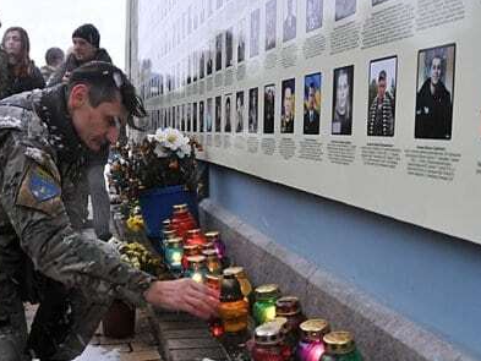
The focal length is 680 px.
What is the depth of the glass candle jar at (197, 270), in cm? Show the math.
Opposite edges: (196, 254), (196, 281)
Physical span ≈ 12.7 cm
Span in the image = 281 − 254 = 27 px
Depth = focal length × physical span / span in the image = 680 × 12.7 / 27 = 319.9 cm
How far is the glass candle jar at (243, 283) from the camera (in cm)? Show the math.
Opposite edges: (223, 269), (250, 298)
Physical span ≈ 17.6 cm
Span in the image = √((250 − 223)² + (298 − 269)²) = 40 px
Depth = focal length × physical span / span in the image = 680 × 17.6 / 40 = 299.2 cm
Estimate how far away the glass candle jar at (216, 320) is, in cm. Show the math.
Opposite edges: (213, 274), (216, 338)
Physical span ≈ 27.5 cm
Span in the image = √((216 − 213)² + (338 − 274)²) = 64 px
Depth = focal length × physical span / span in the image = 680 × 27.5 / 64 = 292.2 cm
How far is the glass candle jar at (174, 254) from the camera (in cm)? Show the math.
Opposite edges: (173, 238), (173, 270)
Physical span ≈ 18.4 cm
Span in the image = 270 − 238 = 32 px
Depth = focal length × physical span / span in the image = 680 × 18.4 / 32 = 391.0 cm
